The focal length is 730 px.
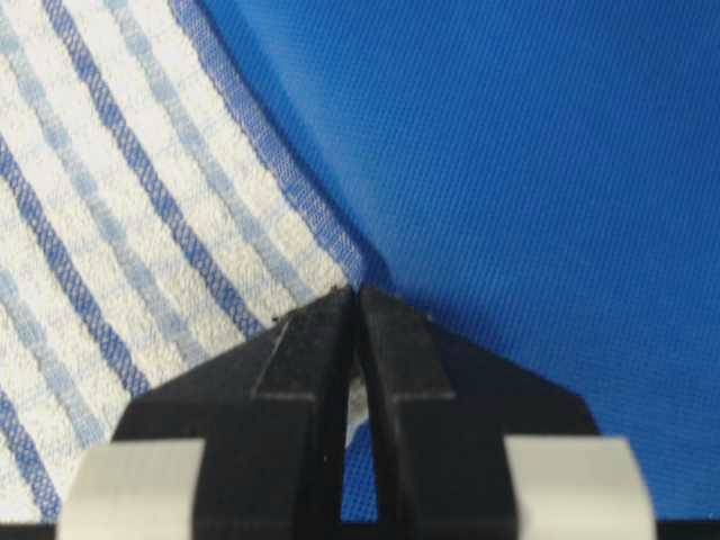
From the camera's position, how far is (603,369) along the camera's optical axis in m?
0.148

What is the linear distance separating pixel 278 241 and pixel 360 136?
0.028 metres

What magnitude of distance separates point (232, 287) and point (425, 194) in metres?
0.047

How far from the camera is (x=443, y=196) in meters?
0.152

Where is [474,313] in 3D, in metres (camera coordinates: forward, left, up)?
(0.149, -0.024, -0.007)

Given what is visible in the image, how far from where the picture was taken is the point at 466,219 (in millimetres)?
151

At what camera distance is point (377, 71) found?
0.155m

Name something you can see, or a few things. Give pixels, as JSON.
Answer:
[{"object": "towel", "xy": [102, 225]}]

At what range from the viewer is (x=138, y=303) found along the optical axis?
148 mm

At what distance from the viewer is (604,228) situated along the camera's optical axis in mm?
151

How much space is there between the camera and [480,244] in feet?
0.495

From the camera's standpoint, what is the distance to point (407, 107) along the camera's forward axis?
0.505 ft

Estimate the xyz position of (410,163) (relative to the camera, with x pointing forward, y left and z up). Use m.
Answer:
(0.152, -0.011, 0.024)
